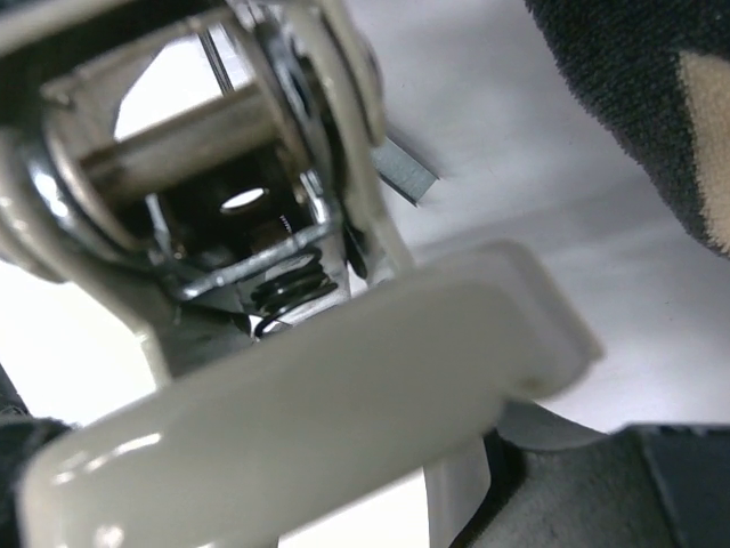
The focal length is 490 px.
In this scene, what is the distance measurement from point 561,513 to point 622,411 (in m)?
0.184

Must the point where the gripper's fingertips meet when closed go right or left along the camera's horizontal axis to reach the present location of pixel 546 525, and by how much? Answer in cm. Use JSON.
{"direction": "right", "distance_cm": 2.2}

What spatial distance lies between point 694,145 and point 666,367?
14.5 cm

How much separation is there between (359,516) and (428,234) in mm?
142

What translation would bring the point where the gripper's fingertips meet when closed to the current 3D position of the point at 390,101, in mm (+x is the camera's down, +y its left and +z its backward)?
(-76, -12, -17)

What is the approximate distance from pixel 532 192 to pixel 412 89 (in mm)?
55

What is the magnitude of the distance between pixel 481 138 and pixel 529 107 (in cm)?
1.8

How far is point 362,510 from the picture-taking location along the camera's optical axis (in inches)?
9.15

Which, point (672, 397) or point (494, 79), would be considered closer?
point (494, 79)

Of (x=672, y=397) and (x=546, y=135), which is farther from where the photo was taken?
(x=672, y=397)

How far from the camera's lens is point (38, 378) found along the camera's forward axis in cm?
21.5

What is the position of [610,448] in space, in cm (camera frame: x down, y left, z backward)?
(1.4, -1.9, -3.9)

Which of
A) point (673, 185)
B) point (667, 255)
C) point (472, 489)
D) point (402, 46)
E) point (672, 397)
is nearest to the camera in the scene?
point (472, 489)

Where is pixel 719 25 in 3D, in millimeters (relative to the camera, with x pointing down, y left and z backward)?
(-34, -49, -68)

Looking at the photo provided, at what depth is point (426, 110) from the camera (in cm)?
16.8

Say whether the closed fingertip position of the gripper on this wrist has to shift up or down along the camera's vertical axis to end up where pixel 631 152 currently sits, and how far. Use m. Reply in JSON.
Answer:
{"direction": "up", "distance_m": 0.041}

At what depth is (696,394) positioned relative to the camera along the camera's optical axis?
0.660 ft

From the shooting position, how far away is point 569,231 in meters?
0.180

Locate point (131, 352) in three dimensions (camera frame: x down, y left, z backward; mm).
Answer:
(33, 99, -208)

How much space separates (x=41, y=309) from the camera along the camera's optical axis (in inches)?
8.00

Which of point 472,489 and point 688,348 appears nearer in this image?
point 472,489

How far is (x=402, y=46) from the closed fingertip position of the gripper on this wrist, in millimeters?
94

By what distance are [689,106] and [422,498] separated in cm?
20.0

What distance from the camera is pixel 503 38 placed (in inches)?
6.25

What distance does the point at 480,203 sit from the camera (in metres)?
0.178

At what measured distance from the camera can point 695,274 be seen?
0.184 meters

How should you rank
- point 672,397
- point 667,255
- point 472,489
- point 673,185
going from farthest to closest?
point 672,397, point 667,255, point 673,185, point 472,489
